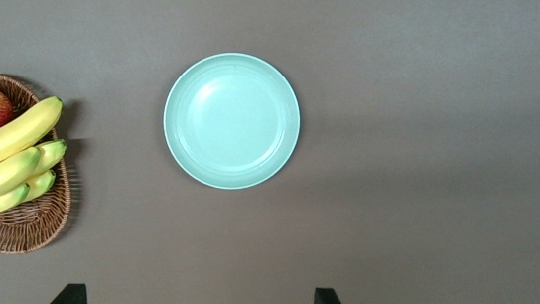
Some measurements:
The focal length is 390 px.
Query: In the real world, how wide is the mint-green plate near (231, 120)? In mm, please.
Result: ~200 millimeters.
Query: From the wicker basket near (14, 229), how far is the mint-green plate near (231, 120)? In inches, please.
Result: ~15.3 inches.
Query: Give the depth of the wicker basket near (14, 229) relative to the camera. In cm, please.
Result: ~61.2 centimeters.
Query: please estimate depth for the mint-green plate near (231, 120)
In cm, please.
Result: ~57.9 centimeters.
